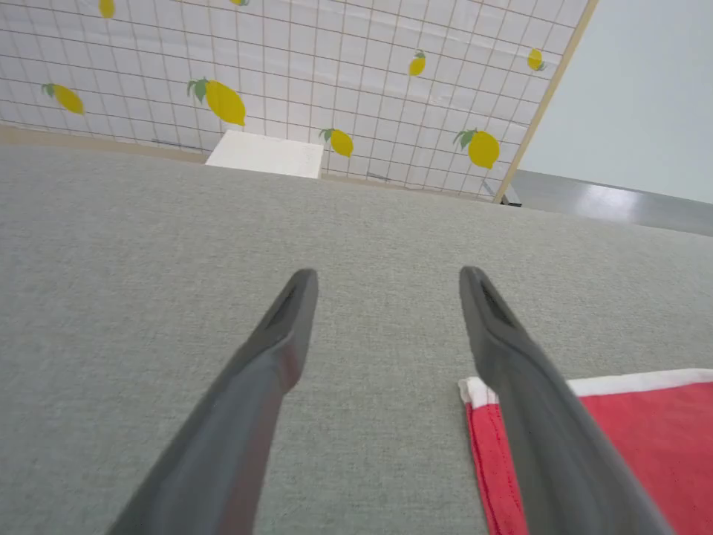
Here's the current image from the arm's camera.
**Question:** How far away from the viewer does the lemon-printed grid panel seen at (273,66) sit? (in inches) Roughly is fine. Answer in JSON.
**Answer:** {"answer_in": 28}

